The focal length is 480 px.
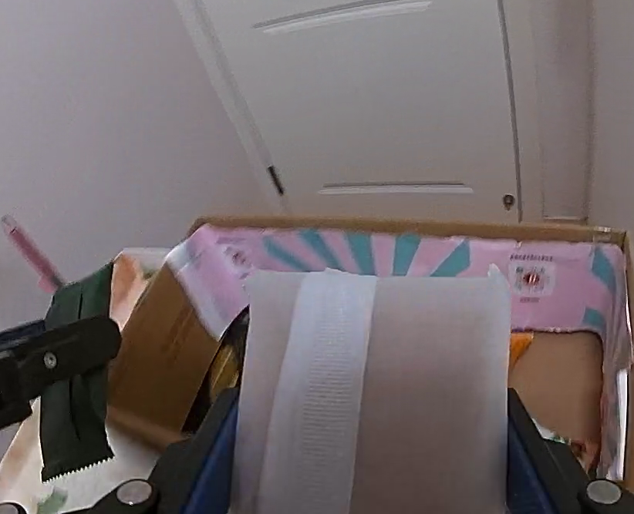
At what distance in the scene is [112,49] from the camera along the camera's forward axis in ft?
3.206

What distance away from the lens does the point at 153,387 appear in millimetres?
319

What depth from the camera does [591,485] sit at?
6.9 cm

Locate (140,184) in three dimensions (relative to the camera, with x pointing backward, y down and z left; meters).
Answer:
(-1.113, -0.181, 0.440)

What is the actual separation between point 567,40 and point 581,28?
46 millimetres

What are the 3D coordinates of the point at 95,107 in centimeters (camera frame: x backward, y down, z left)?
(-96.2, -34.3, 51.3)

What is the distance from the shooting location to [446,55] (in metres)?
1.016

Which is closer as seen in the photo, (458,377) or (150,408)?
(458,377)

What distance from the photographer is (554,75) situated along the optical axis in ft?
3.085

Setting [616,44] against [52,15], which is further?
[52,15]

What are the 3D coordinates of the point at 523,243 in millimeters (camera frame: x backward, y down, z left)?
(-258, -8, -120)

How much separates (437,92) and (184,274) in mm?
945

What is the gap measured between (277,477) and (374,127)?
1.236 m

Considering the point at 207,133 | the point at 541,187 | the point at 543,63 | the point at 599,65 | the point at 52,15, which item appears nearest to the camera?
the point at 599,65

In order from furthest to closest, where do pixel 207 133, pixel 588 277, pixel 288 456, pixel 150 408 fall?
pixel 207 133 → pixel 150 408 → pixel 588 277 → pixel 288 456

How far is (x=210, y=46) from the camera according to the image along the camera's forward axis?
3.971 feet

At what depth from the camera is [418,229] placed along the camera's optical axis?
0.287m

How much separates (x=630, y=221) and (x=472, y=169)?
29.21 inches

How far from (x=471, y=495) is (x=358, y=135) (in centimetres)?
126.7

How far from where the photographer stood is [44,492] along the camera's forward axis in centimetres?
35.1

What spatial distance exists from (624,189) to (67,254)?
1.054m

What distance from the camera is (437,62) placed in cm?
103.9

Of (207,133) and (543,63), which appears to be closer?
(543,63)
